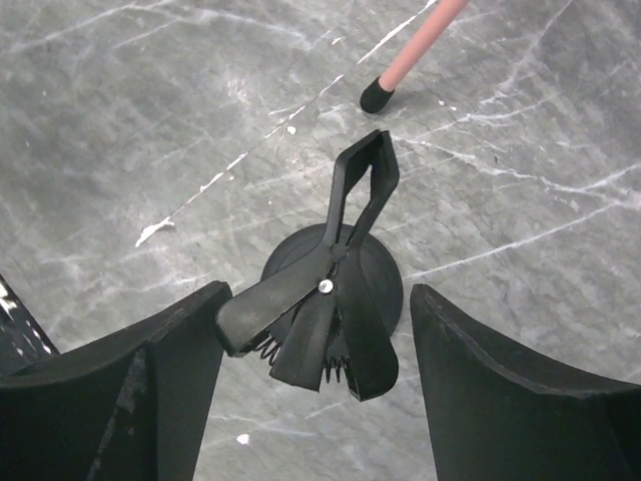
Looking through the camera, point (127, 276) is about 34.9 centimeters away.
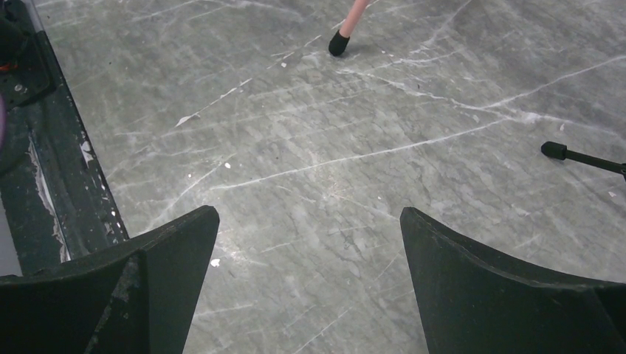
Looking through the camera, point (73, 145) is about 39.8 centimeters away.
